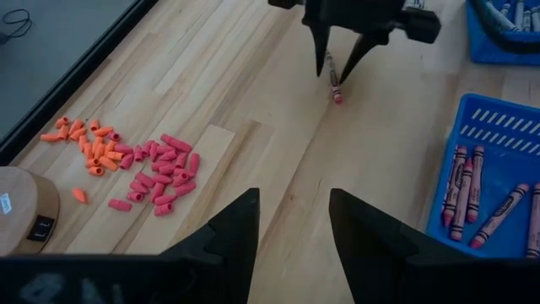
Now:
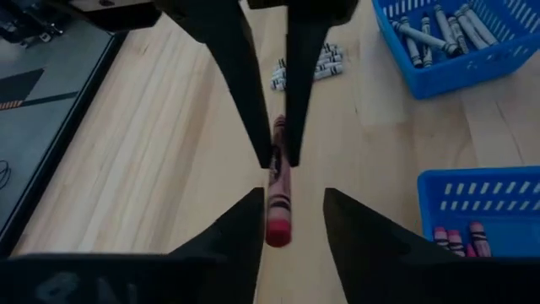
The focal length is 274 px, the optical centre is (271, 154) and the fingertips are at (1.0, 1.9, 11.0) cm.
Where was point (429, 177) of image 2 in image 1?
[470, 98]
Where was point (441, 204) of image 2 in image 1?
[463, 128]
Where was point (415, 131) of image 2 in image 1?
[460, 83]
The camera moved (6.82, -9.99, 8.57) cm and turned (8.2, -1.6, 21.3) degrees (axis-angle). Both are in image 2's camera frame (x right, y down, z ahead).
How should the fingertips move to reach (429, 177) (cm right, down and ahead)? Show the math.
Same point in image 1: (470, 98)
Lens distortion: small
Without the rotation = (470, 98) rotated by (-8.2, 1.6, -21.3) degrees = (448, 68)
Parallax in y = 68 - 177 = -109 px
Pixels from centre = 68 - 154 = -86 px
Depth = (focal length * move down - pixels from centre * move ahead) / parallax = (274 * (-9.99) - (-86) * 8.57) / (-109) = (-2737.26 - (-737.02)) / (-109) = -2000.24 / (-109) = 18.4 cm
Right of the camera = (x - centre x) * depth / focal length = (429 - 271) * 18.4 / 274 = 10.6 cm
Down from the camera = (y - centre y) * depth / focal length = (177 - 154) * 18.4 / 274 = 1.5 cm
From the fingertips = (right, down, depth) - fingertips = (10.6, 1.5, 18.4) - (1.0, 1.9, 11.0) = (9.6, -0.4, 7.4) cm
Is that point where the fingertips would close? no
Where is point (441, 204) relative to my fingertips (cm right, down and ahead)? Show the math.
Same point in image 1: (463, 128)
Lens distortion: small
Without the rotation = (463, 128) rotated by (-8.2, 1.6, -21.3) degrees = (455, 97)
Parallax in y = 97 - 204 = -107 px
Pixels from centre = 97 - 154 = -57 px
Depth = (focal length * move down - pixels from centre * move ahead) / parallax = (274 * (-9.99) - (-57) * 8.57) / (-107) = (-2737.26 - (-488.49)) / (-107) = -2248.77 / (-107) = 21.0 cm
Right of the camera ~ 13.2 cm
Down from the camera ~ 3.9 cm
From the fingertips = (right, down, depth) - fingertips = (13.2, 3.9, 21.0) - (1.0, 1.9, 11.0) = (12.2, 2.0, 10.0) cm
Is that point where the fingertips would close? no
